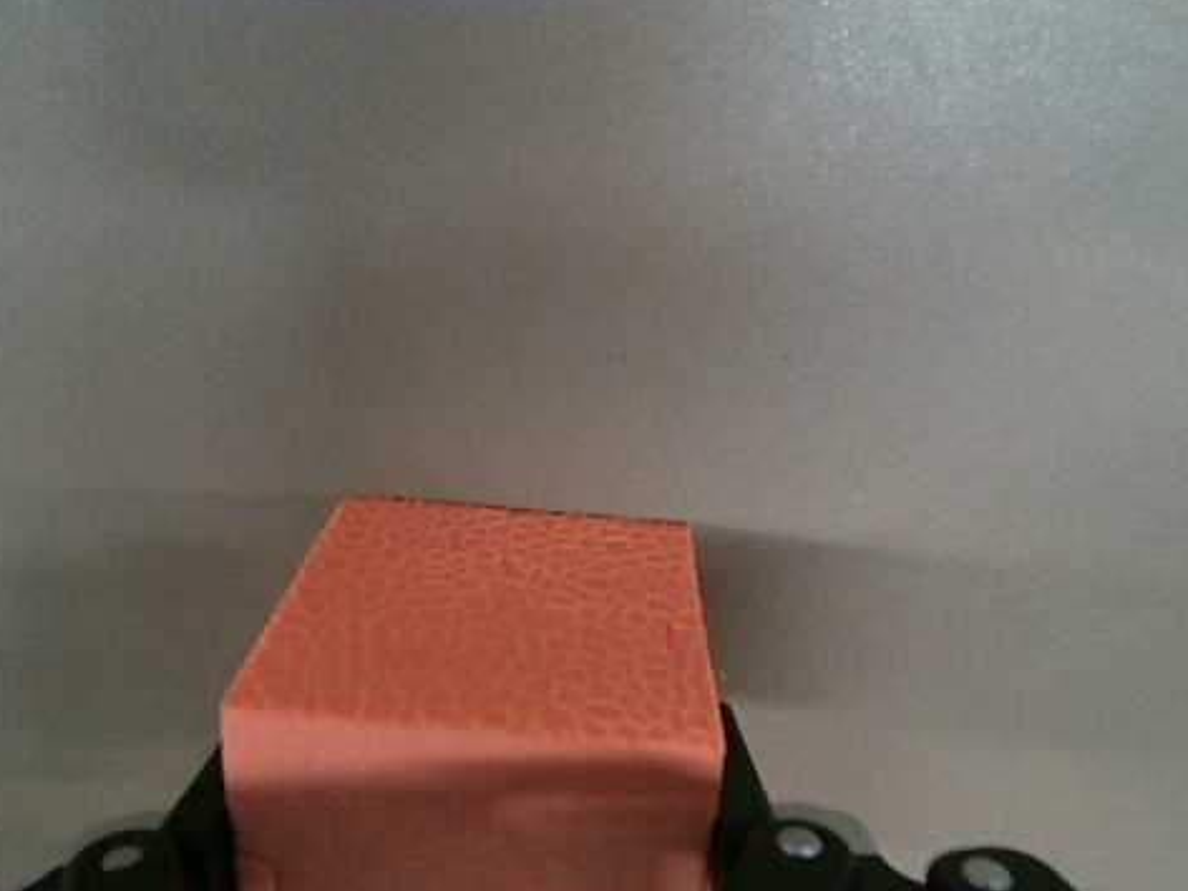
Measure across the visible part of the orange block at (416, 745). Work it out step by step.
Actual size ≈ 6.0 cm
Edges: (225, 745), (721, 745)
Size in the image = 721 − 225 = 496 px
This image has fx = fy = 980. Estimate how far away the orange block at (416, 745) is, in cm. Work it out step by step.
Distance from the camera = focal length × actual size / size in the image = 980 × 6.0 / 496 = 11.9 cm
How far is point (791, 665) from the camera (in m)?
0.171
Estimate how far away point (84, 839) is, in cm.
19.4
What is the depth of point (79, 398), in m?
0.162
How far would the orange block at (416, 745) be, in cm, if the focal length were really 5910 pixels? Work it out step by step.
Distance from the camera = focal length × actual size / size in the image = 5910 × 6.0 / 496 = 71.5 cm
